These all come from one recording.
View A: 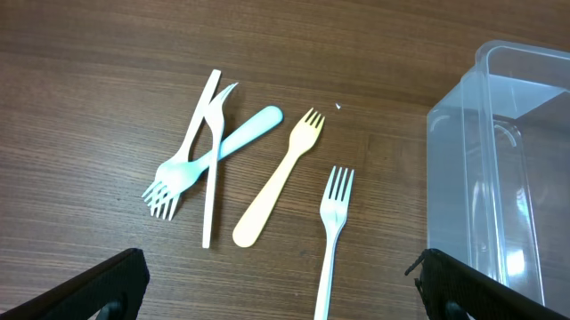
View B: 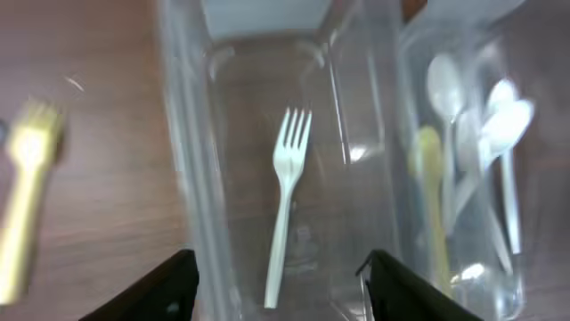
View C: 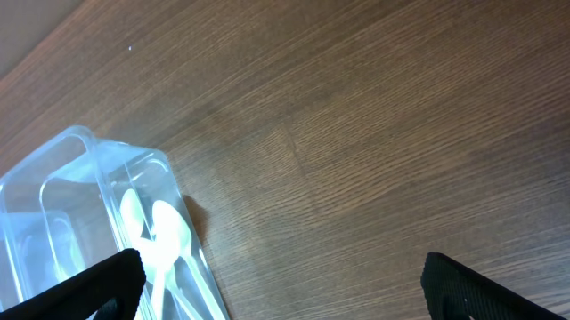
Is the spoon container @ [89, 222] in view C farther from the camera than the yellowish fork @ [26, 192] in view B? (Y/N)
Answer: Y
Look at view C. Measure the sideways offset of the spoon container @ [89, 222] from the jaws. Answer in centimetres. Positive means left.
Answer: 24.3
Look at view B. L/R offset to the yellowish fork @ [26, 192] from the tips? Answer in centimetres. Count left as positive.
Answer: 20.1
